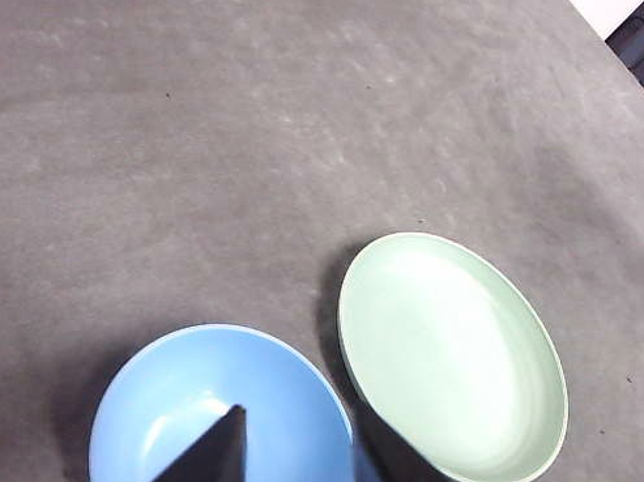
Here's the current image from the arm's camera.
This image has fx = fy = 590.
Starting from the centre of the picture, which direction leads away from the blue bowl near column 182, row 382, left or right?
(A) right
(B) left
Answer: A
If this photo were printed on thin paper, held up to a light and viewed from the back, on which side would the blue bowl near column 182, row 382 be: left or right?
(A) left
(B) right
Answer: B
